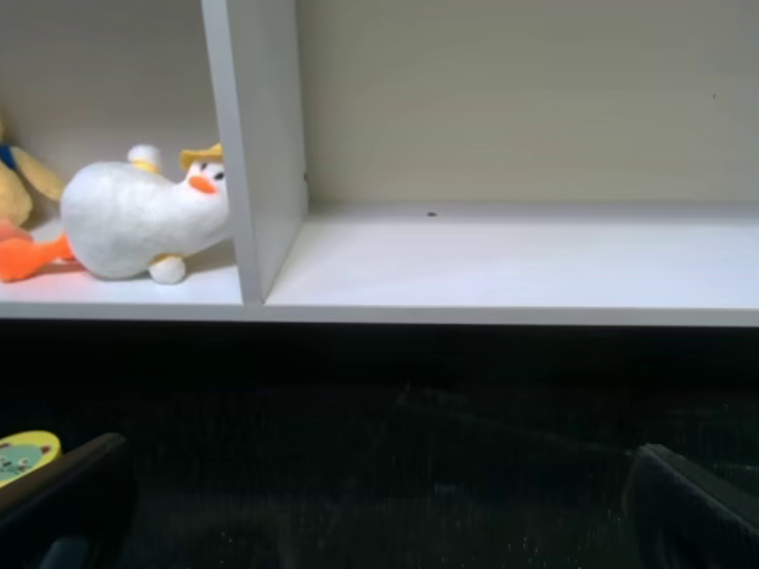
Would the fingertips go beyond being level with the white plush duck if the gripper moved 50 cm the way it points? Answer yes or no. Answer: yes
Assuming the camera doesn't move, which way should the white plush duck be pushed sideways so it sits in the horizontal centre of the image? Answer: right
